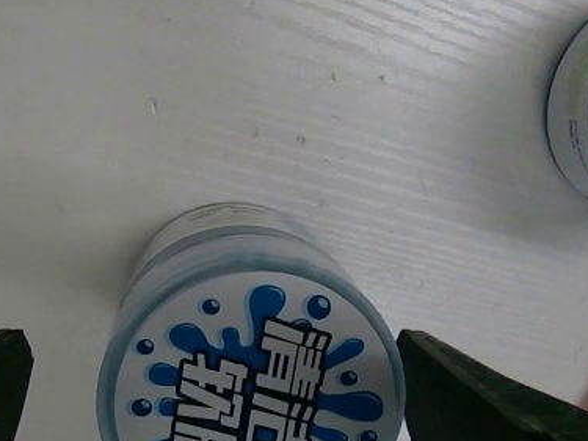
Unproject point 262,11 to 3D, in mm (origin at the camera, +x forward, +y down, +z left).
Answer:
(176, -58, 9)

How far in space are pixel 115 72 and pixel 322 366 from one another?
0.339 feet

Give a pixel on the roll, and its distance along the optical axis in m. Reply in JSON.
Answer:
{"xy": [250, 416], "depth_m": 0.121}

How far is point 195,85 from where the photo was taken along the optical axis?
17.6cm

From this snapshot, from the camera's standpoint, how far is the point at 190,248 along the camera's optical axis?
0.13 meters

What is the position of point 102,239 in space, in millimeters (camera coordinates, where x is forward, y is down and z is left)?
(179, 6, 57)

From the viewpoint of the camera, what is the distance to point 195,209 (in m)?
0.18

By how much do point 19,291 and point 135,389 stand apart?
0.263 feet

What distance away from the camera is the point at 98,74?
0.17 m

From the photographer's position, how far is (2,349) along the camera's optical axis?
0.13 meters

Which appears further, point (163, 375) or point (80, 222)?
point (80, 222)

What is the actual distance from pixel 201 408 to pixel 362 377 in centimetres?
3.3

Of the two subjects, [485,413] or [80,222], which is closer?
[485,413]

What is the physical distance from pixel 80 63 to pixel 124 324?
0.288 feet

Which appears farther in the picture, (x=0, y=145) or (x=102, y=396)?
(x=0, y=145)

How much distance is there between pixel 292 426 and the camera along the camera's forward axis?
122 mm

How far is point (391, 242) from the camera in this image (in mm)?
193

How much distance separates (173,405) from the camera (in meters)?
0.12
